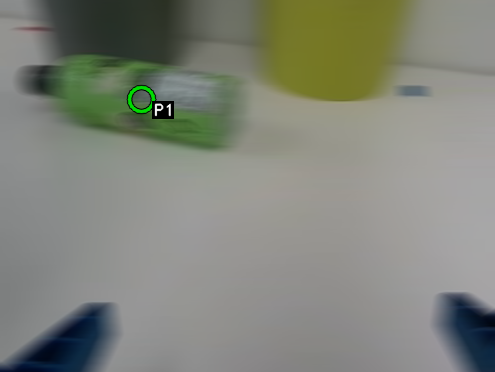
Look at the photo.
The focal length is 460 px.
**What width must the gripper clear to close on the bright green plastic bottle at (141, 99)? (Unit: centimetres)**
6.3 centimetres

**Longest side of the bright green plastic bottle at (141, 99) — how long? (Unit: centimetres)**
20.9 centimetres

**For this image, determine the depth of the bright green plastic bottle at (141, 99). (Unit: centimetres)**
39.3 centimetres

